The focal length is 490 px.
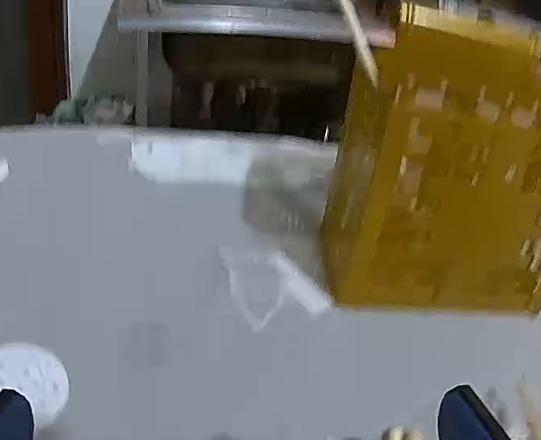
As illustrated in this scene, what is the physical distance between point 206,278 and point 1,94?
1.448 metres

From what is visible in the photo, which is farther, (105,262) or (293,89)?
(293,89)

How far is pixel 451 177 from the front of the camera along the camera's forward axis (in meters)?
0.240

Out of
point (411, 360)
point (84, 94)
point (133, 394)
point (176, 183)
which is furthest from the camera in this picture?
point (84, 94)

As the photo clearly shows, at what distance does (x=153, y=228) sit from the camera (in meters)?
0.316

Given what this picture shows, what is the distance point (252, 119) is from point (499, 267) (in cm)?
114.6

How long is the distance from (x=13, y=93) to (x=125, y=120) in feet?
1.746

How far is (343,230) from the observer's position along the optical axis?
28.5 cm

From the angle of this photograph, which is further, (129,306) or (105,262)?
(105,262)

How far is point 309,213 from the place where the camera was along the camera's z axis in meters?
0.357

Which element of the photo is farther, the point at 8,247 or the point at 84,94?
the point at 84,94

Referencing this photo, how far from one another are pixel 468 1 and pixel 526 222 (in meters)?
1.143

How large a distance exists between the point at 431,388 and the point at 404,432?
0.115 feet

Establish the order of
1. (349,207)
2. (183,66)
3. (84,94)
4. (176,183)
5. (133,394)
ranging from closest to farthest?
(133,394), (349,207), (176,183), (183,66), (84,94)

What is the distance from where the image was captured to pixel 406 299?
0.286 m

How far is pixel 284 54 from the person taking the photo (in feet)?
3.409

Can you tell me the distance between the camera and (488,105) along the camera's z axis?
298 millimetres

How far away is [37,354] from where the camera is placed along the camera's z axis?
0.221 metres

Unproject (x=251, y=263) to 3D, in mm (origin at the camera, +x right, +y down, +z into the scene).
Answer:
(-12, 27, 303)

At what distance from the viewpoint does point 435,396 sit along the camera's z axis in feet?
0.777

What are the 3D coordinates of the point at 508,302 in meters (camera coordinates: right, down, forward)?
(0.157, 0.051, 0.294)

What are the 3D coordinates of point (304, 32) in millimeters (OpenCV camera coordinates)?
(70, -373, 933)

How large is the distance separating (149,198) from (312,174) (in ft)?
0.433
